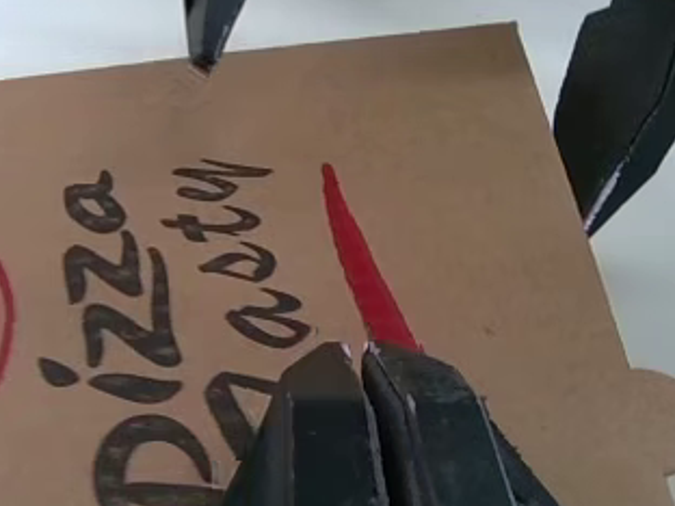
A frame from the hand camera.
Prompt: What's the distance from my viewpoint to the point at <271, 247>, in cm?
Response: 13.1 centimetres

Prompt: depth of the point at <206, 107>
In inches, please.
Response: 6.0 inches

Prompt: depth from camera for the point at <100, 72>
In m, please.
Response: 0.163 metres

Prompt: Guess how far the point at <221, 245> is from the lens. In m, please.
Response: 0.133 metres

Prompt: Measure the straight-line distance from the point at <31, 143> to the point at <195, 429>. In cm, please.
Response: 7.1 centimetres

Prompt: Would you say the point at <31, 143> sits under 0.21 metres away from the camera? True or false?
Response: True

